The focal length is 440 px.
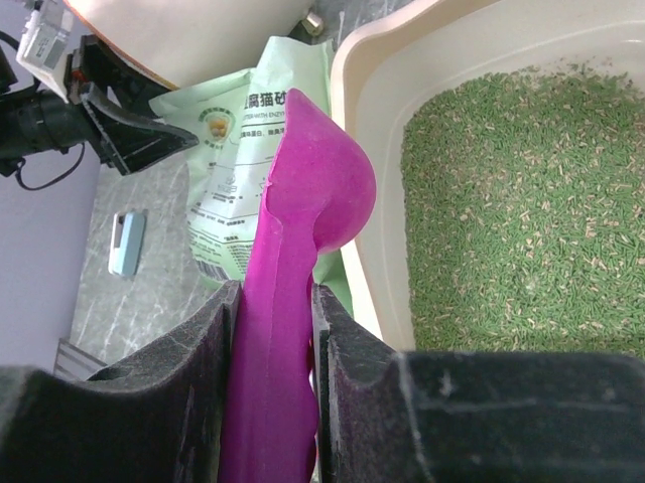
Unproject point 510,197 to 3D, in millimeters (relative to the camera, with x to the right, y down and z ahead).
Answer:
(164, -39, 394)

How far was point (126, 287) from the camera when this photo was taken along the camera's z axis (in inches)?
27.94

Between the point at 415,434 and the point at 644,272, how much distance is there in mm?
384

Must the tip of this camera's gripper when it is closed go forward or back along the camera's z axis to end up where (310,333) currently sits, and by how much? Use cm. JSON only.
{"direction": "back", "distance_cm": 2.7}

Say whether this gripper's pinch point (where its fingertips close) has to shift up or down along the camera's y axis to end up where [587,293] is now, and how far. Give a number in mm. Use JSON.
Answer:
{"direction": "down", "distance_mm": 23}

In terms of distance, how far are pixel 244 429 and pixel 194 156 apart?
441 millimetres

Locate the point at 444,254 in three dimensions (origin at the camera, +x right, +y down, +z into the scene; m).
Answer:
(0.115, 0.012, 0.421)

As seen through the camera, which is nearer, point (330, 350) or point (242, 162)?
point (330, 350)

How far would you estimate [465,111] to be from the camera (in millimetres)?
427

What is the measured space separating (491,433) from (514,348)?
0.401m

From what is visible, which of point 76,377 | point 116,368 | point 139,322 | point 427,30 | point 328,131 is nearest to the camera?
point 116,368

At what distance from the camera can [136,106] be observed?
0.464 meters

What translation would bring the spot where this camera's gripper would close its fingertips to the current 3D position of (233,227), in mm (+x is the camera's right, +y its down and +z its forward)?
(-71, -31, 267)

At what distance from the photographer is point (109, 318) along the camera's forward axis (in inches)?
28.59

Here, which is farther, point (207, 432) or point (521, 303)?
point (521, 303)

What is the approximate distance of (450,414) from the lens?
0.106 feet

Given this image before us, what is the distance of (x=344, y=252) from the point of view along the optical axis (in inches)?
13.34

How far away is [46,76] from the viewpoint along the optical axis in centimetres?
35.8

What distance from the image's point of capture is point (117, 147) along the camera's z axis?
41.7 cm

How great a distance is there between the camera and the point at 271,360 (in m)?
0.110

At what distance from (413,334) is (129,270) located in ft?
1.579

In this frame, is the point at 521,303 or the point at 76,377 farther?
the point at 76,377

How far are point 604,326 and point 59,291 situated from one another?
828mm

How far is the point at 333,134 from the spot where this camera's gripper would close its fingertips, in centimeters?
7.5

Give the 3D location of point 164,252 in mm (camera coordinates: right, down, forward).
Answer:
(-246, 16, 664)

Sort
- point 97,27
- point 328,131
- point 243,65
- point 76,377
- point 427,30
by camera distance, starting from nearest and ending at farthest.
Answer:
point 328,131, point 427,30, point 97,27, point 243,65, point 76,377

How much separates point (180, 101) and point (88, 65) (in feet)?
0.307
